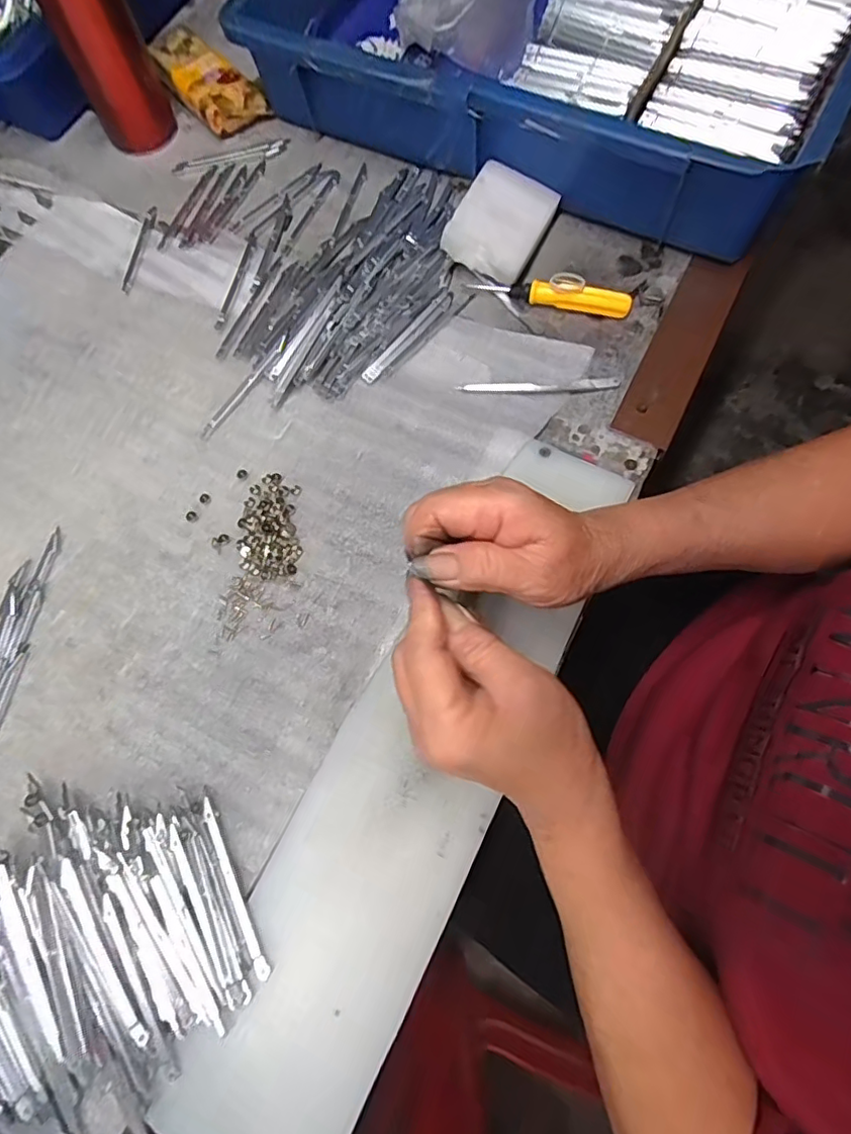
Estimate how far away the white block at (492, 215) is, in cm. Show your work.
Opposite edges: (526, 176), (471, 271)
Physical size ≈ 8.1 cm
Apparent size = sqrt((526 - 471)^2 + (271 - 176)^2) = 110 px
Focal length ≈ 570 px
Depth = focal length * physical size / apparent size = 570 * 8.1 / 110 = 42.0 cm
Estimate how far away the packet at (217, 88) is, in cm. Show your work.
Opposite edges: (159, 36), (252, 125)
Physical size ≈ 11.0 cm
Apparent size = sqrt((252 - 159)^2 + (125 - 36)^2) = 129 px
Depth = focal length * physical size / apparent size = 570 * 11.0 / 129 = 48.6 cm
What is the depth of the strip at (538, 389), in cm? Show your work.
Opposite edges: (460, 392), (620, 384)
Physical size ≈ 10.8 cm
Apparent size = sqrt((620 - 460)^2 + (392 - 384)^2) = 160 px
Depth = focal length * physical size / apparent size = 570 * 10.8 / 160 = 38.5 cm
